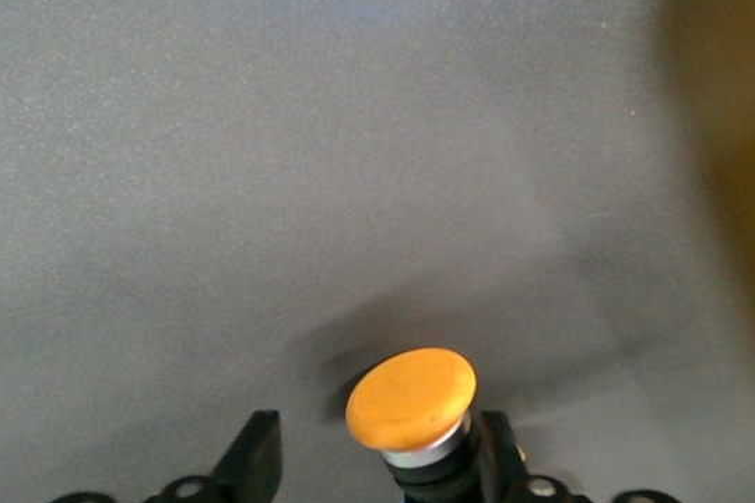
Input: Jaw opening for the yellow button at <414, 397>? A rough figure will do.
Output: 4 cm
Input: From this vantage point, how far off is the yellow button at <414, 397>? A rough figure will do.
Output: 15 cm
